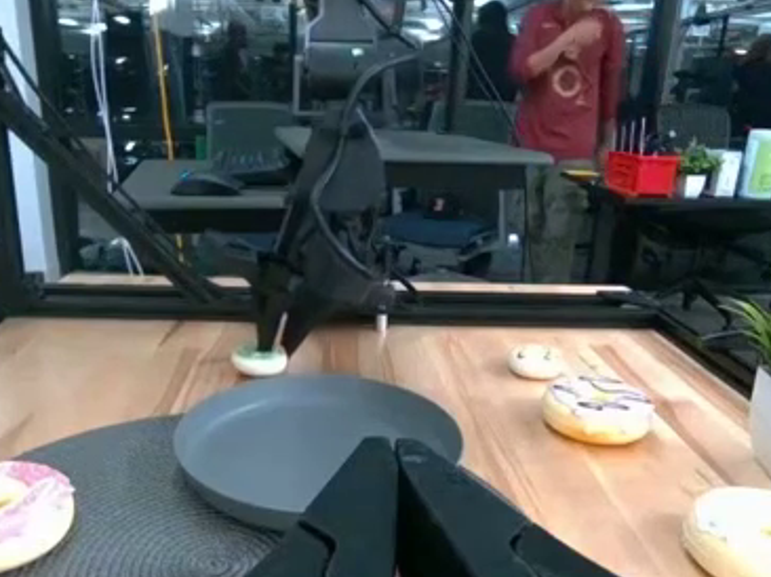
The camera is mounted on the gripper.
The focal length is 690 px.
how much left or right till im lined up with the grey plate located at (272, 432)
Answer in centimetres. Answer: left: 5.4
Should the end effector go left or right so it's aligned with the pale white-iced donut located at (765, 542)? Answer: right
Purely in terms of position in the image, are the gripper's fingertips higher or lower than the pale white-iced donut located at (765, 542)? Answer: higher
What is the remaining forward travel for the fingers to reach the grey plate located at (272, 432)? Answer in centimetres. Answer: 35.1
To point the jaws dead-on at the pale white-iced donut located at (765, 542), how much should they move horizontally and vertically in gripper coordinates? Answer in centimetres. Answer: right: 21.8 and down: 16.6
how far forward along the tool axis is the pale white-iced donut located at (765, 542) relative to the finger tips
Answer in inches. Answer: 8.1
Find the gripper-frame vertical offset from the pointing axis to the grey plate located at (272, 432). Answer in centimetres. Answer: down: 17.8
